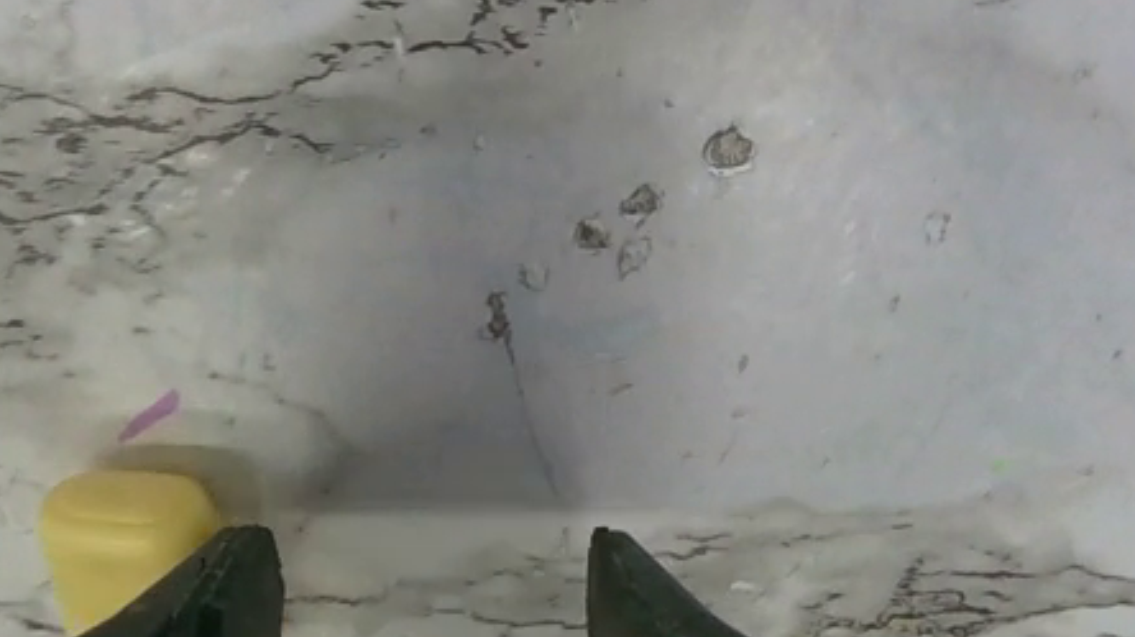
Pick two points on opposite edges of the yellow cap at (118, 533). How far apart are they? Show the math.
Actual span ≈ 2.3 cm
Opposite edges: (49, 568), (202, 491)
Span in pixels = √((202 − 49)² + (568 − 491)²) = 171 px
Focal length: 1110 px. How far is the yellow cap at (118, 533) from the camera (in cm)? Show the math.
Distance from the camera = focal length × actual span ÷ span in pixels = 1110 × 2.3 ÷ 171 = 14.9 cm
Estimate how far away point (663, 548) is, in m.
0.164
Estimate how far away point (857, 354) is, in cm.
14.6
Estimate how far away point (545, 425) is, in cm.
15.3
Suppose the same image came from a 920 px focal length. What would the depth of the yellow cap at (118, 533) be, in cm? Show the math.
Distance from the camera = focal length × actual span ÷ span in pixels = 920 × 2.3 ÷ 171 = 12.4 cm
